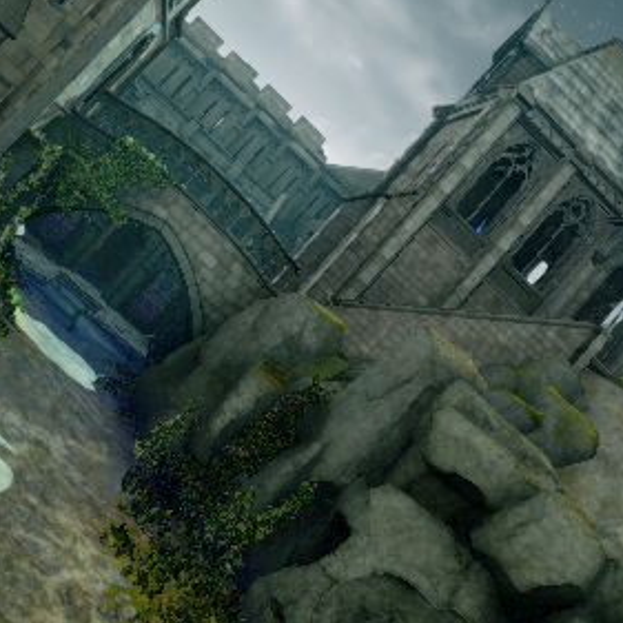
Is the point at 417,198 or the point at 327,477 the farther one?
the point at 417,198

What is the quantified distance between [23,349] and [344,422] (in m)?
9.07

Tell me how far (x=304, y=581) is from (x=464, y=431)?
4.74m

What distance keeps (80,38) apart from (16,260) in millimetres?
13797

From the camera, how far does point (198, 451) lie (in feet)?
65.5

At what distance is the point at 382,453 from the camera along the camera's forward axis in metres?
18.1

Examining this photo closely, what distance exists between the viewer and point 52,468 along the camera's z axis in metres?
16.0

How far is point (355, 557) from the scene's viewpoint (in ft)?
49.8

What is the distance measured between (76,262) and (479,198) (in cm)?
2199

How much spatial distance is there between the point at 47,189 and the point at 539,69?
2279cm

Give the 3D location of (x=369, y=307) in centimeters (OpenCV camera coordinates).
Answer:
(198, -28, 2527)

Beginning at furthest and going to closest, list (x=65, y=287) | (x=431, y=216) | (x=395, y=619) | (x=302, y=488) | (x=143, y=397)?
1. (x=65, y=287)
2. (x=431, y=216)
3. (x=143, y=397)
4. (x=302, y=488)
5. (x=395, y=619)

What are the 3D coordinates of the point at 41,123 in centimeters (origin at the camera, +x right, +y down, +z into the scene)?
(-805, -564, 2018)

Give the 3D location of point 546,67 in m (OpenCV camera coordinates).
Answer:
(10.77, -11.34, 32.17)

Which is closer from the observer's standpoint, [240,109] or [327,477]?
[327,477]

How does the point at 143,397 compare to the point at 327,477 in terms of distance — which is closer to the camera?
the point at 327,477

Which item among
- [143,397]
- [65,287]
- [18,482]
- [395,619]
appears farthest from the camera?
[65,287]

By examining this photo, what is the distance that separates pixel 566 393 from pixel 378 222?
9.01 meters

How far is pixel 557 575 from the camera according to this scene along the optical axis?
583 inches

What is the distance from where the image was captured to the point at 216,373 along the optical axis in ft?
71.1

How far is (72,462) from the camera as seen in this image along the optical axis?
1717 cm

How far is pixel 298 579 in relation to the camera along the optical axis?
49.2ft

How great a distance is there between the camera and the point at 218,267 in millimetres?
23562
